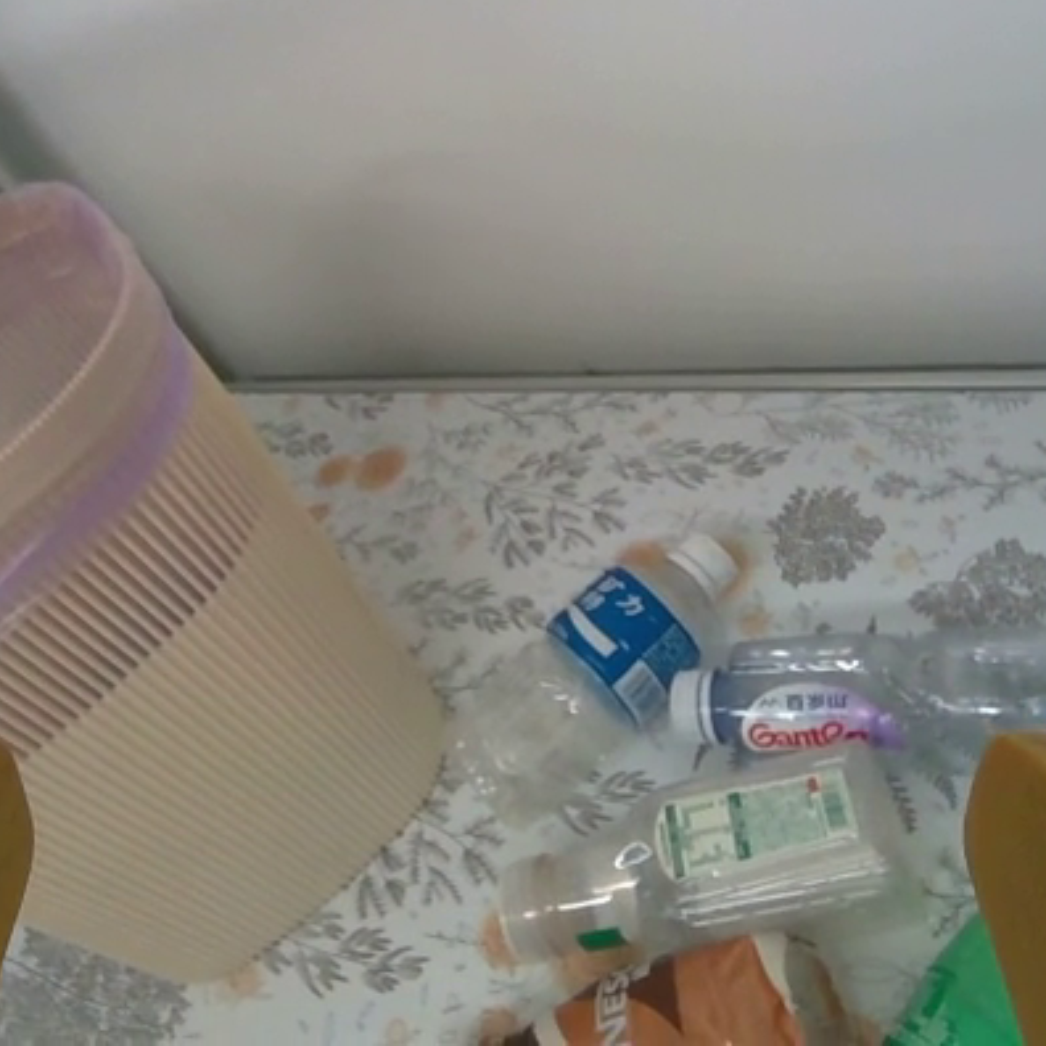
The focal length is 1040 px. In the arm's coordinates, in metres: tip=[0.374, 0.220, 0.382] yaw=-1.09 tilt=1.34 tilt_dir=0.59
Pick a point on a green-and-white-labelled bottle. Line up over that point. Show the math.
Green-and-white-labelled bottle: pixel (711, 830)
Going straight down, the gripper lands: below the image
Offset right in the image: about -0.045 m
Offset up in the image: about 0.145 m
Image right, in the arm's axes = (cos(yaw), sin(yaw)) = (cos(-1.09), sin(-1.09)) = (0.462, -0.887)
Image up, in the arm's axes = (-sin(yaw), cos(yaw)) = (0.887, 0.462)
Move = offset right * image right + offset up * image up = -0.045 * (0.462, -0.887) + 0.145 * (0.887, 0.462) = (0.108, 0.107) m
Goal = tip + move = (0.374, 0.220) + (0.108, 0.107) = (0.482, 0.327) m
Distance to move = sqrt(0.108^2 + 0.107^2) = 0.152 m
Lined up to begin with (within 0.02 m)? 0.152 >= 0.02, so no
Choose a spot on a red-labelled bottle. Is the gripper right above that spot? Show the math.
Red-labelled bottle: pixel (912, 696)
Going straight down, the gripper lands: below the image
Offset right in the image: about 0.041 m
Offset up in the image: about 0.186 m
Image right, in the arm's axes = (cos(yaw), sin(yaw)) = (cos(-1.09), sin(-1.09)) = (0.462, -0.887)
Image up, in the arm's axes = (-sin(yaw), cos(yaw)) = (0.887, 0.462)
Move = offset right * image right + offset up * image up = 0.041 * (0.462, -0.887) + 0.186 * (0.887, 0.462) = (0.184, 0.050) m
Goal = tip + move = (0.374, 0.220) + (0.184, 0.050) = (0.558, 0.270) m
Distance to move = sqrt(0.184^2 + 0.050^2) = 0.191 m
Lined up (within 0.02 m)? 0.191 >= 0.02, so no
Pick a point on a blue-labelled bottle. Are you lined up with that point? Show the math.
Blue-labelled bottle: pixel (616, 637)
Going straight down, the gripper lands: below the image
Offset right in the image: about -0.073 m
Offset up in the image: about 0.241 m
Image right, in the arm's axes = (cos(yaw), sin(yaw)) = (cos(-1.09), sin(-1.09)) = (0.462, -0.887)
Image up, in the arm's axes = (-sin(yaw), cos(yaw)) = (0.887, 0.462)
Move = offset right * image right + offset up * image up = -0.073 * (0.462, -0.887) + 0.241 * (0.887, 0.462) = (0.180, 0.176) m
Goal = tip + move = (0.374, 0.220) + (0.180, 0.176) = (0.554, 0.396) m
Distance to move = sqrt(0.180^2 + 0.176^2) = 0.252 m
Lined up (within 0.02 m)? 0.252 >= 0.02, so no
